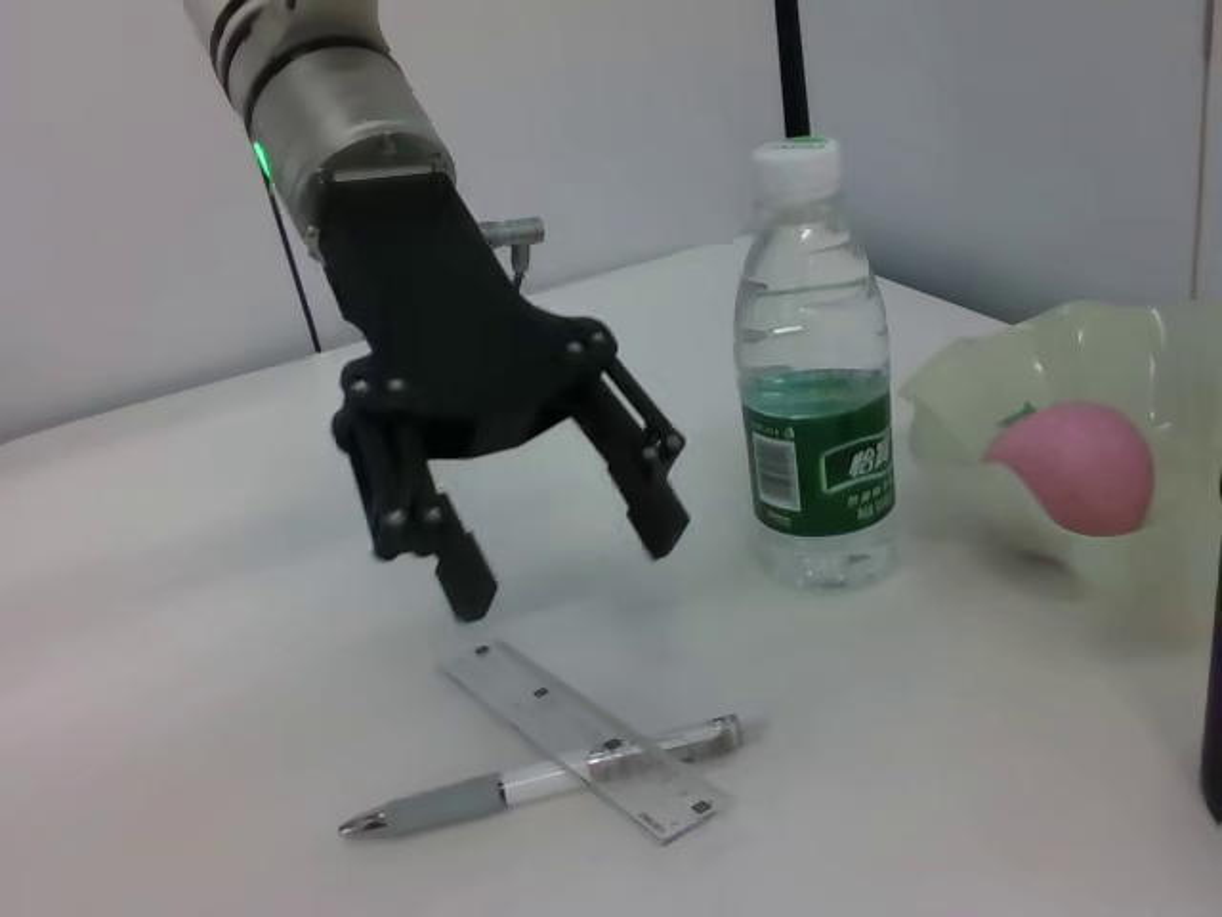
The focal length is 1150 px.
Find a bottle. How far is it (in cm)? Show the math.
Position in the image: (812, 348)
Edges: (803, 140), (822, 587)
Size in pixels = sqrt((822 - 803)^2 + (587 - 140)^2) = 447 px
Actual size ≈ 17.7 cm
Depth = focal length * actual size / size in pixels = 1150 * 17.7 / 447 = 45.5 cm
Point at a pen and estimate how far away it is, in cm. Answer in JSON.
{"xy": [468, 801], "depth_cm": 38.6}
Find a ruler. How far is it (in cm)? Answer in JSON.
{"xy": [659, 793], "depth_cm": 38.2}
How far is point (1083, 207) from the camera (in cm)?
64.4
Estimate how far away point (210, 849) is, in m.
0.39
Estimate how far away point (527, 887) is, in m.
0.36
